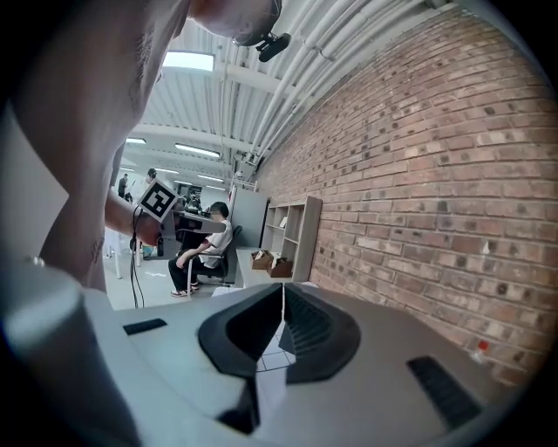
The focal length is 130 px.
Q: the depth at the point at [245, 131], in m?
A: 2.545 metres
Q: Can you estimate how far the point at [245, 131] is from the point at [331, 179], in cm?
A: 264.3 centimetres
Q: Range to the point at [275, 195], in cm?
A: 195.7 centimetres
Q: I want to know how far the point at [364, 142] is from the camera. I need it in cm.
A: 63.8 centimetres
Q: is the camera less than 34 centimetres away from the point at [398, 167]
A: nope
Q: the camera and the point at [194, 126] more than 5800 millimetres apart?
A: nope
